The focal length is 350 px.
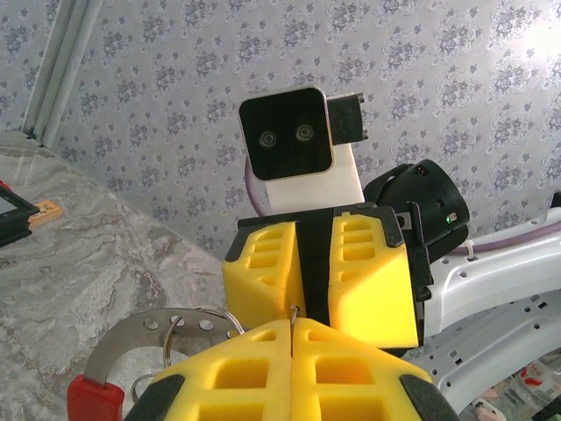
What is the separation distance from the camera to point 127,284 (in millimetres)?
496

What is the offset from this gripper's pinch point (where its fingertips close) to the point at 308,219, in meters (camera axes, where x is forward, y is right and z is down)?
(0.078, 0.011, -0.031)

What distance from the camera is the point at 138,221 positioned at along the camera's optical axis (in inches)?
24.73

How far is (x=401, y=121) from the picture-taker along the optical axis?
0.623m

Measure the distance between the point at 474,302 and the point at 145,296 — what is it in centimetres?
42.0

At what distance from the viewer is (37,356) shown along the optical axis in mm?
351

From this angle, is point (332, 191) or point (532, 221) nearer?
point (332, 191)

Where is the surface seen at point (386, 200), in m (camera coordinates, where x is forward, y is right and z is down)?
(0.243, 0.071, -0.007)

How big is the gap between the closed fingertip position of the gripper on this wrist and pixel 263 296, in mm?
16

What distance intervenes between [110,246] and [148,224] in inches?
4.22

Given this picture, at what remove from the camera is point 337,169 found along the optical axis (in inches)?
6.96

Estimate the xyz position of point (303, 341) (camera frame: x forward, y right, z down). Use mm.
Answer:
(76, 4, 29)

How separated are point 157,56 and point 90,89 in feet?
0.527

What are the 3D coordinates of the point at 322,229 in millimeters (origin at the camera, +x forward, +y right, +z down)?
(169, 18, 9)

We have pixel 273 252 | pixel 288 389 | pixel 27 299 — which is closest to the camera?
pixel 288 389

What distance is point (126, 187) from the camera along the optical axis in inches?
29.22

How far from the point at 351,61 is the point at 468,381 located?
1.687 ft

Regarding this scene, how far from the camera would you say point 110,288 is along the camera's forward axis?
0.473 metres

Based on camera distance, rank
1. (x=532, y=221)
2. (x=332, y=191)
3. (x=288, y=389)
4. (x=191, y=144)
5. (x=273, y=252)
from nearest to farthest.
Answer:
(x=288, y=389), (x=273, y=252), (x=332, y=191), (x=532, y=221), (x=191, y=144)

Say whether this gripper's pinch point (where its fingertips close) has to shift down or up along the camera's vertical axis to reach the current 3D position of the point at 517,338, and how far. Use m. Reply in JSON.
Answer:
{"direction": "down", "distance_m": 0.099}

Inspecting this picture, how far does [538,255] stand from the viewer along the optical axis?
0.956 ft

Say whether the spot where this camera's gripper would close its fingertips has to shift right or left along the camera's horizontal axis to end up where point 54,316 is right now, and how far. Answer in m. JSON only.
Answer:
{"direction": "left", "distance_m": 0.269}

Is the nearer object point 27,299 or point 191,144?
point 27,299

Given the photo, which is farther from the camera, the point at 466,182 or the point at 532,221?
the point at 466,182

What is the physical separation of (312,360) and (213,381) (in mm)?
20

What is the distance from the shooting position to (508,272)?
292 millimetres

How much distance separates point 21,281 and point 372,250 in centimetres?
45.6
